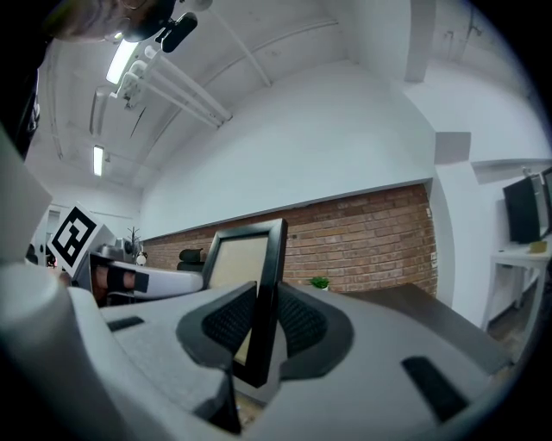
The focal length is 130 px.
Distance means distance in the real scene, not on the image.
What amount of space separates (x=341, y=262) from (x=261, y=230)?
0.920 m

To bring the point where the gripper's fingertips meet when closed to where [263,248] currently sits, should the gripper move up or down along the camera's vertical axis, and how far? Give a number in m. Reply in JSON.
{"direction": "up", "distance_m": 0.026}

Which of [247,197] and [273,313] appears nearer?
[273,313]

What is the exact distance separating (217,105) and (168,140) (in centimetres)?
141.4

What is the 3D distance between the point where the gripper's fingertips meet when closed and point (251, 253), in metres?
0.031

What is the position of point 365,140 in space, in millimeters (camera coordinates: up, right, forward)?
(561, 673, 713)

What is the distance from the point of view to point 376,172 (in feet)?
2.204

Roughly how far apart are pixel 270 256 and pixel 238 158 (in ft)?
4.415

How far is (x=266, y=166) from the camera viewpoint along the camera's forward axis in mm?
1065

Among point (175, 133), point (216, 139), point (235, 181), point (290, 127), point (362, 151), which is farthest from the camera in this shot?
point (175, 133)

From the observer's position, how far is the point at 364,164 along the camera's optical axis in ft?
2.334

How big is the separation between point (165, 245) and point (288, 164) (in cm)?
265.4

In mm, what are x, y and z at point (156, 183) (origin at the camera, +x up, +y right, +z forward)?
(914, -2739, 2534)

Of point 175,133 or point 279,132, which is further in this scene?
point 175,133

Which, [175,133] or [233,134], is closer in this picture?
[233,134]

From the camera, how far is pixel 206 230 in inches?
60.63

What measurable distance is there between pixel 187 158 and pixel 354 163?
2288mm

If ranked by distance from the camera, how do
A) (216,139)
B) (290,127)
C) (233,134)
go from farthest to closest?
(216,139) > (233,134) > (290,127)

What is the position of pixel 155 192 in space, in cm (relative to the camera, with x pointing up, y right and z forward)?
(65.7, -265.4, 245.7)

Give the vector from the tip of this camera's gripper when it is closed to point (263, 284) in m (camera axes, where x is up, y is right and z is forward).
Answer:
(-0.005, 0.002, 0.005)

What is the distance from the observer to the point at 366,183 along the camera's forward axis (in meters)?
0.700

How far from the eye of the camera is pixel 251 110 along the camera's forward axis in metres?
1.282

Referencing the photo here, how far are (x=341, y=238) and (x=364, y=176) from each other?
1.470ft

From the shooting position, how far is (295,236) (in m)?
1.022

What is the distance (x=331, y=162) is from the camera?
0.818 m

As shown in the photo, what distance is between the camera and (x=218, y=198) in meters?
1.300

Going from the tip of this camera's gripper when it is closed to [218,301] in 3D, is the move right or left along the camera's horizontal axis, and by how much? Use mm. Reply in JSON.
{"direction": "left", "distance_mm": 24}
